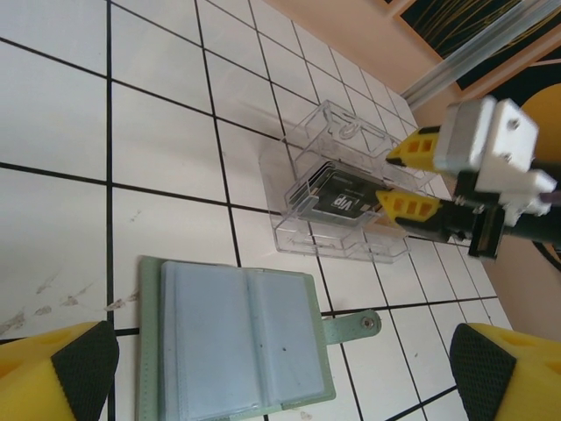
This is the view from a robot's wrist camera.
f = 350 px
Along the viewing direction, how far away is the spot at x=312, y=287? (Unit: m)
Roughly 0.315 m

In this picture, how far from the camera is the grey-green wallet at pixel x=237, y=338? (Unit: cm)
Roughly 23.7 cm

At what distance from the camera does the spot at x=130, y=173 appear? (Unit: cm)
Roughly 25.2 cm

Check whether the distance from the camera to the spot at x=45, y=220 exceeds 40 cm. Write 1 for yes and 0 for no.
0

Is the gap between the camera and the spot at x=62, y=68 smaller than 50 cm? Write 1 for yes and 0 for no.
1

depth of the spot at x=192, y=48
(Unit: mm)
Roughly 371 mm

